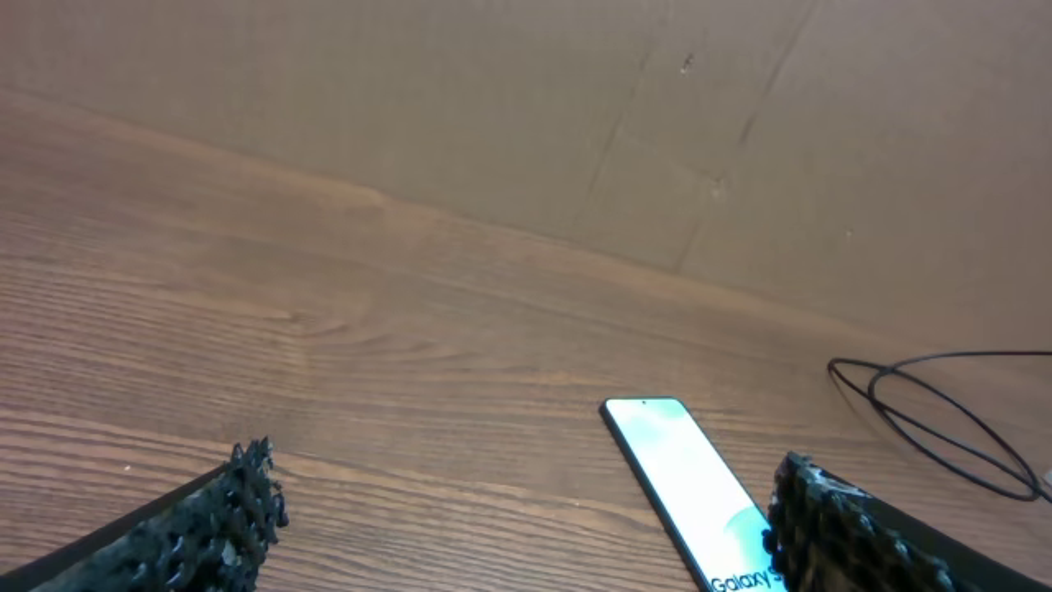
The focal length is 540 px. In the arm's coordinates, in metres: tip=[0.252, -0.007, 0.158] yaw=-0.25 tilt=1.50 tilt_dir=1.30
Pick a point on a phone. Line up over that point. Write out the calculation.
Phone: at (714, 520)
Going straight down, the gripper lands: below the image
Gap right in the image ~ 0.182 m
Gap up in the image ~ 0.153 m
Image right, in the arm's axes = (cos(yaw), sin(yaw)) = (cos(-0.25), sin(-0.25)) = (0.969, -0.247)
Image up, in the arm's axes = (-sin(yaw), cos(yaw)) = (0.247, 0.969)
Move = gap right * image right + gap up * image up = 0.182 * (0.969, -0.247) + 0.153 * (0.247, 0.969) = (0.214, 0.103) m
New position = tip + move = (0.252, -0.007) + (0.214, 0.103) = (0.466, 0.096) m
Length of the move = sqrt(0.214**2 + 0.103**2) = 0.237 m
Lined up before the move (within 0.02 m)? 0.237 >= 0.02, so no
